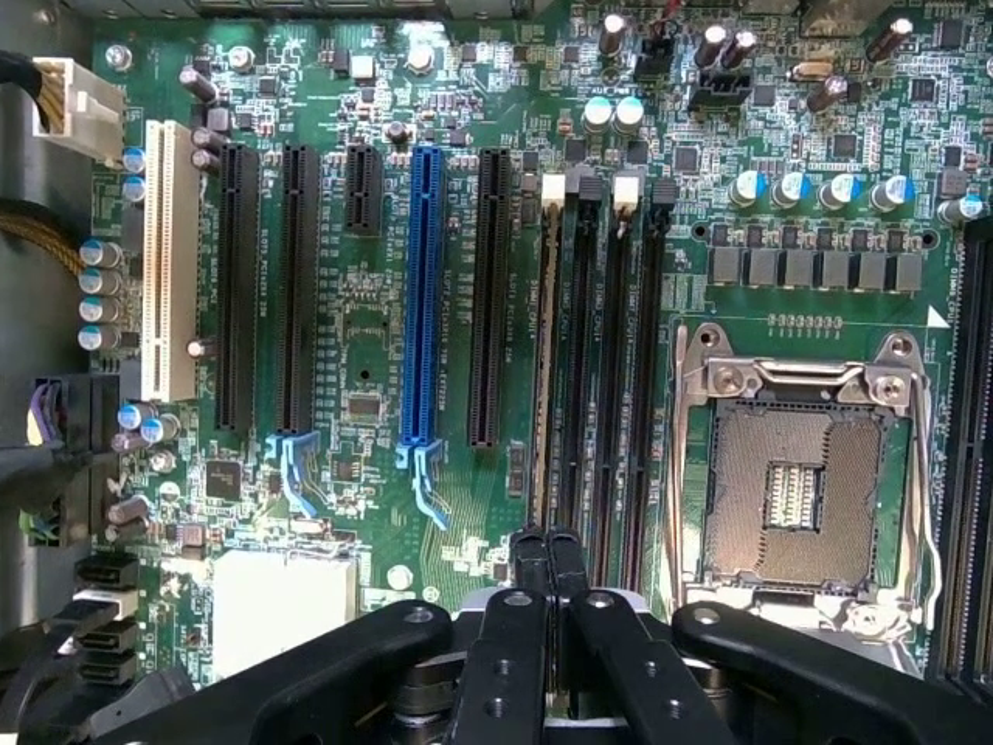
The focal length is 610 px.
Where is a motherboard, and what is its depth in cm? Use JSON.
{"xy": [605, 270], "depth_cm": 18.6}
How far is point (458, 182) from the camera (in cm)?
19.2
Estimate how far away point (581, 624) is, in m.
0.104
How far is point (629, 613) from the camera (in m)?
0.107
